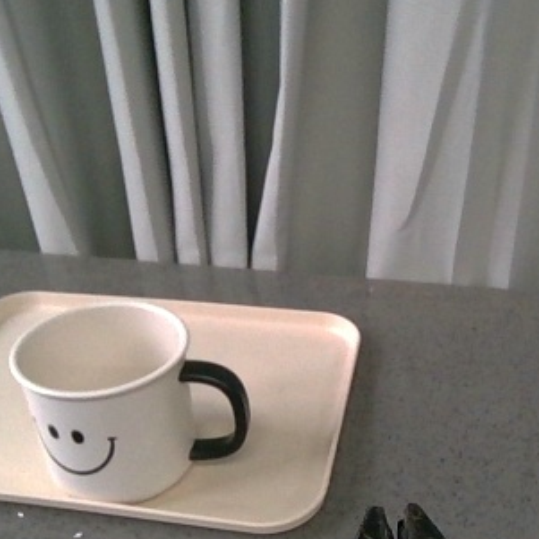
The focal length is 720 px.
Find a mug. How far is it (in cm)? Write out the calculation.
Position in the image: (104, 371)
Edges: (86, 306), (174, 482)
Span in pixels = √((174 - 86)² + (482 - 306)²) = 197 px
Real span ≈ 11.6 cm
Depth = focal length × real span / span in pixels = 720 × 11.6 / 197 = 42.4 cm
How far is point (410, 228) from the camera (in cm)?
59.4
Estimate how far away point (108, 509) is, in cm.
39.2
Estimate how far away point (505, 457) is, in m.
0.444
